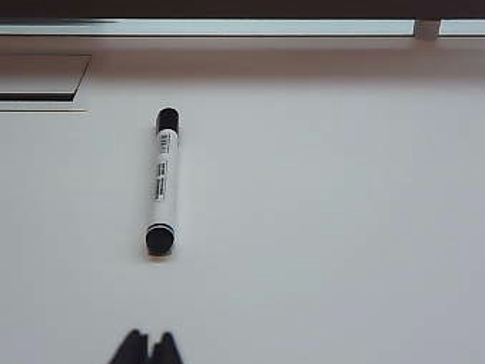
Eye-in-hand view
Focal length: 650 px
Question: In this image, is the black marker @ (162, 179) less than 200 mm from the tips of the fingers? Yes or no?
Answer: no

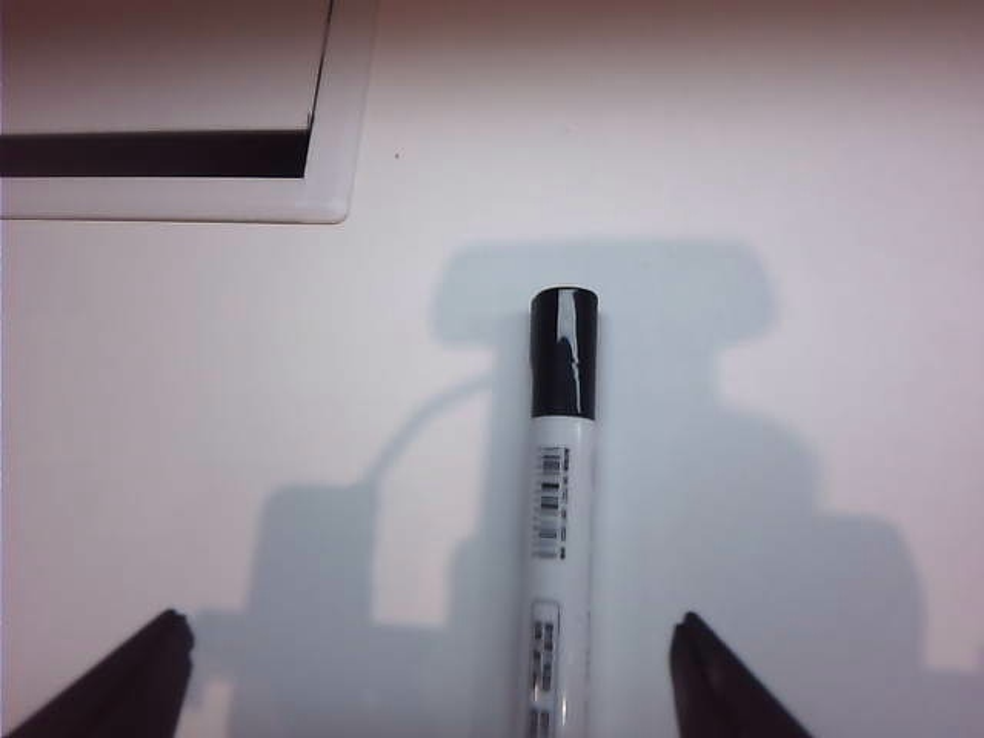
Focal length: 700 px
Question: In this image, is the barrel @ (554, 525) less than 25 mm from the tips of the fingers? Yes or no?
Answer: no

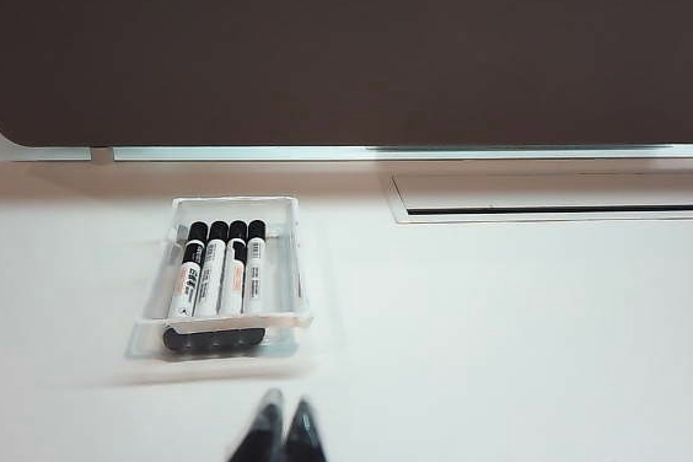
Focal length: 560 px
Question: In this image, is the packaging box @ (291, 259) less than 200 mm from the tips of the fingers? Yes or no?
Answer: no

